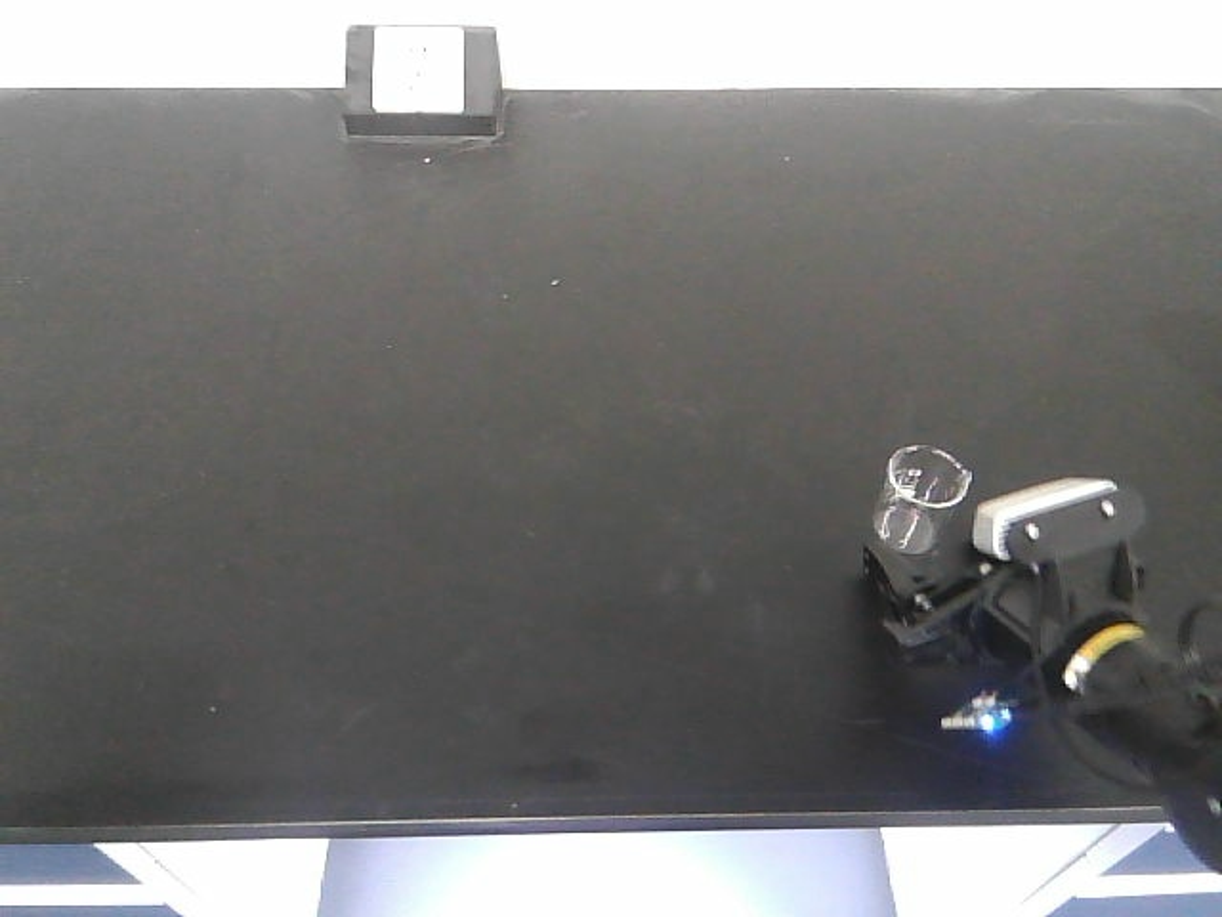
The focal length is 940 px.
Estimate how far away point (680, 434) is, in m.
0.678
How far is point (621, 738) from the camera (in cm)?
53.8
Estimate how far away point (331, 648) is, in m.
0.569
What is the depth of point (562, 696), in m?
0.550
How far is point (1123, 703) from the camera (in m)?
0.434
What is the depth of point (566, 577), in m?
0.602
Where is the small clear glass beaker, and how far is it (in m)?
(923, 482), 0.617 m
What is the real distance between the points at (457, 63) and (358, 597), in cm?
57.6
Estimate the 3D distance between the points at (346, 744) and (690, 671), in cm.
20.2
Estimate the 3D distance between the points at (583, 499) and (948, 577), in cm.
24.0
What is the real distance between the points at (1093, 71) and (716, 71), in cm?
39.4
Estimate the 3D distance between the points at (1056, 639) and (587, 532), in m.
0.288
